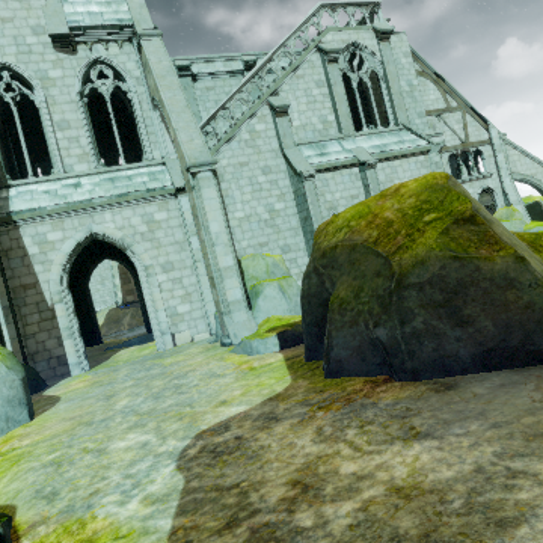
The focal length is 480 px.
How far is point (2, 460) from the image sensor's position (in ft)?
30.7

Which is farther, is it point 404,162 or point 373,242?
point 404,162

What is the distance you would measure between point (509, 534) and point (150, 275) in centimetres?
1666

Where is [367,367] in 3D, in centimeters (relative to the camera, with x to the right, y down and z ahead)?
(168, 162, 816)

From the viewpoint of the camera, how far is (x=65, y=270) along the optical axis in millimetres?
18122

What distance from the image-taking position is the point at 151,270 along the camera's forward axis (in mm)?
18783

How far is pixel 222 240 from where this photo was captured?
15.3 metres

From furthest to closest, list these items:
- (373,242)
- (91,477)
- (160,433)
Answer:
1. (373,242)
2. (160,433)
3. (91,477)

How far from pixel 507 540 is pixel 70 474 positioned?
20.5 feet

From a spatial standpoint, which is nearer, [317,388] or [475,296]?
[475,296]

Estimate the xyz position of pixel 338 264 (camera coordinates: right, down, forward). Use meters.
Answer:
(1.40, -0.15, 9.58)

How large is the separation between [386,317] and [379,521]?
13.4ft

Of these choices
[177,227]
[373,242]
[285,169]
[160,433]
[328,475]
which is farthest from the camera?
[285,169]

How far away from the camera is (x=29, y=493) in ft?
23.6

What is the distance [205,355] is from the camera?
14.9 meters

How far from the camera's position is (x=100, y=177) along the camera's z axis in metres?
18.9

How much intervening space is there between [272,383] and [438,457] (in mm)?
4938

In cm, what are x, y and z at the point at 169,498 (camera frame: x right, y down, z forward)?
(-110, 253, 570)

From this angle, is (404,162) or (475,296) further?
(404,162)

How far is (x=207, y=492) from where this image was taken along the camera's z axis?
5.55m

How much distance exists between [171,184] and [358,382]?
13841mm

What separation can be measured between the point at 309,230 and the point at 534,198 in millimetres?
24506

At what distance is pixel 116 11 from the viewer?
64.0ft
